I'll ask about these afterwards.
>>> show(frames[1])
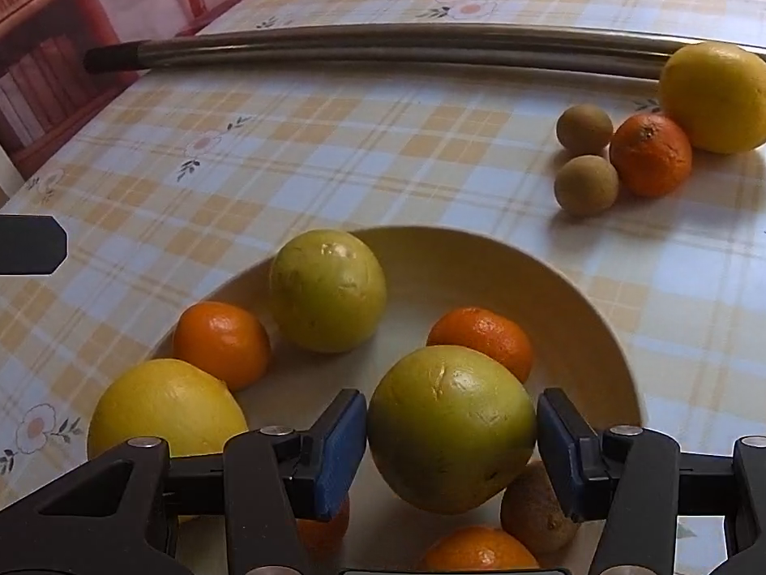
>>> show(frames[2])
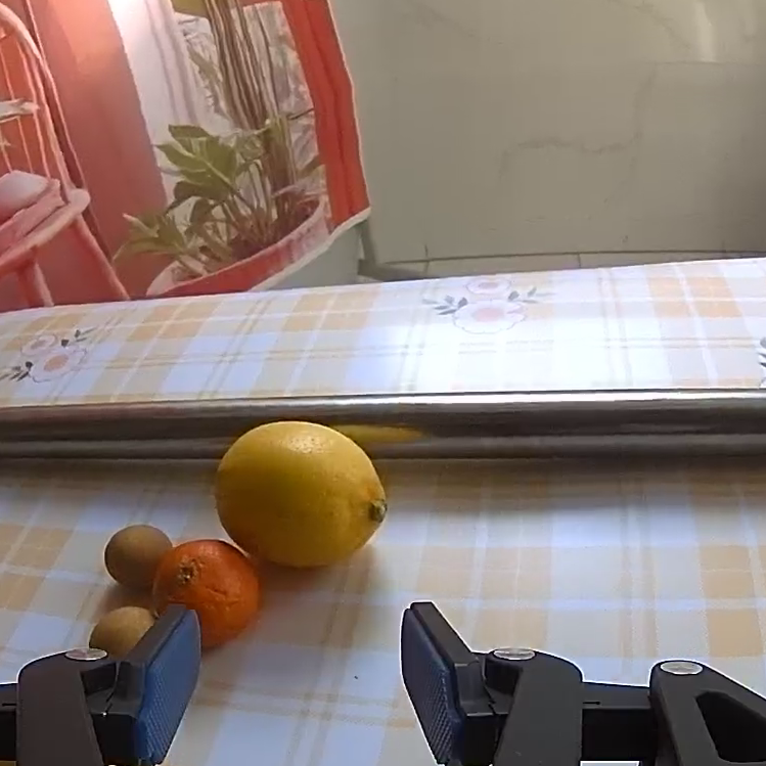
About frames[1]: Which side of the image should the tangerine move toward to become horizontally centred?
Left
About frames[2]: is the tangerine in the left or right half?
Left
